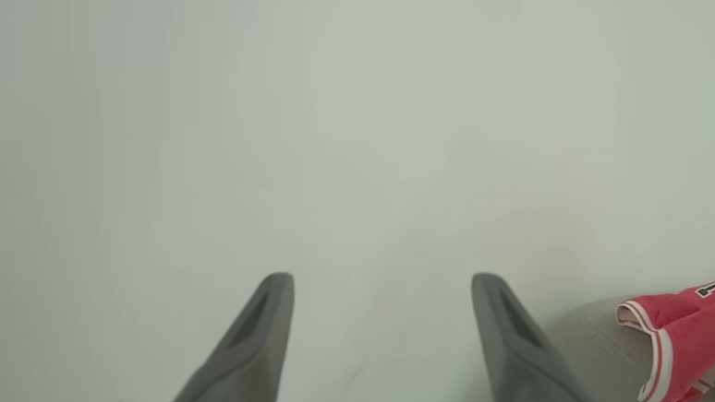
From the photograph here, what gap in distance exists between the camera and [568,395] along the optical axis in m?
0.07

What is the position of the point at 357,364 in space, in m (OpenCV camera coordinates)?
(0.002, 0.212, 0.573)

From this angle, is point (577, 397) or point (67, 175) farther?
point (67, 175)

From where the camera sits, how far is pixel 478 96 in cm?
48.2

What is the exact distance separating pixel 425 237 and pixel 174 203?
272 mm

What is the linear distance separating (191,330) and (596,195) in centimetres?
53.0

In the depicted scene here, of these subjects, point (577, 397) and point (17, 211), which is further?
point (17, 211)

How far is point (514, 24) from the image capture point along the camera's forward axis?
0.46 metres

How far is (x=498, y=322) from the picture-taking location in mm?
89

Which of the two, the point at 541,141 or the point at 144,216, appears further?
the point at 541,141

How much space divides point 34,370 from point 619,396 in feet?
2.03

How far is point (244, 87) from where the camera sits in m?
0.41

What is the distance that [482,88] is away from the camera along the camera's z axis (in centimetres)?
48.0

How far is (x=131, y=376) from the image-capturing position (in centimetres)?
47.8

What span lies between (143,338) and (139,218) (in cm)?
13.5

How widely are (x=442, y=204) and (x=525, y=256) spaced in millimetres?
165

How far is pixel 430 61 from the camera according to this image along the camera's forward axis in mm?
451

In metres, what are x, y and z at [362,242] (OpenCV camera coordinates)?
(0.007, 0.048, 0.506)

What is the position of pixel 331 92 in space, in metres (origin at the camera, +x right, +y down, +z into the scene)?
(-0.023, -0.102, 0.433)

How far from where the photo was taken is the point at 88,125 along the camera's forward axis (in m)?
0.38

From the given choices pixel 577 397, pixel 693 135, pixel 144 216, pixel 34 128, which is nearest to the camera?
pixel 577 397

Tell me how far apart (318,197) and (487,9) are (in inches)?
9.99

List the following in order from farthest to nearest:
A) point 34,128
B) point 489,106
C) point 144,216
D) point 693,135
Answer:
point 693,135 → point 489,106 → point 144,216 → point 34,128
